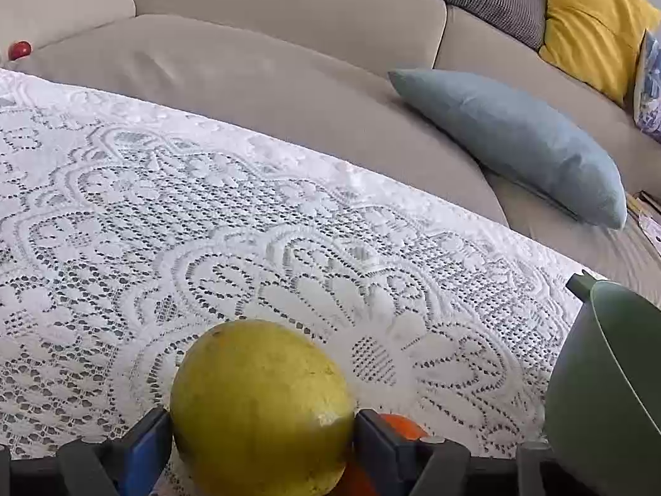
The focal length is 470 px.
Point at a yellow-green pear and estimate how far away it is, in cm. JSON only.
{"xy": [262, 414], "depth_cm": 12.7}
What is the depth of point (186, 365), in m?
0.14
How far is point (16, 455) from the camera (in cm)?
15.3
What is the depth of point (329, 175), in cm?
42.5
